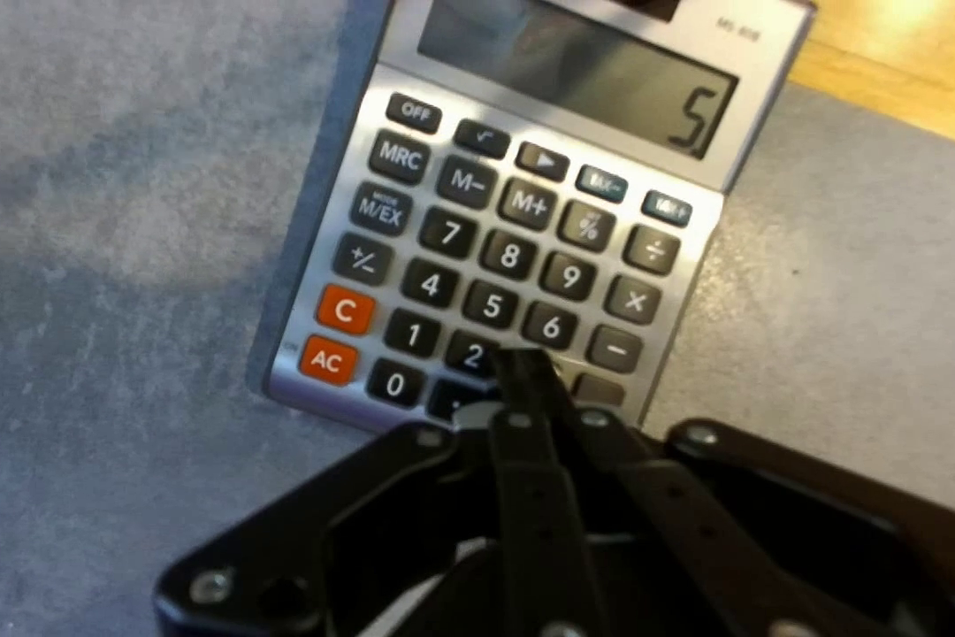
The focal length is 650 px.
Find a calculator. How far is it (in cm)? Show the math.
Location: (556, 125)
Edges: (345, 133), (703, 257)
Apparent span = sqrt((703 - 345)^2 + (257 - 133)^2) = 379 px
True span: about 10.2 cm
Distance from the camera = focal length * true span / apparent span = 650 * 10.2 / 379 = 17.5 cm
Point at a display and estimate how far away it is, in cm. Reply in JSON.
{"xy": [528, 45], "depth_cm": 16.9}
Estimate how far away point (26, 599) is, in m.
0.183
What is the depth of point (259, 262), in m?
0.183
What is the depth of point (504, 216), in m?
0.173
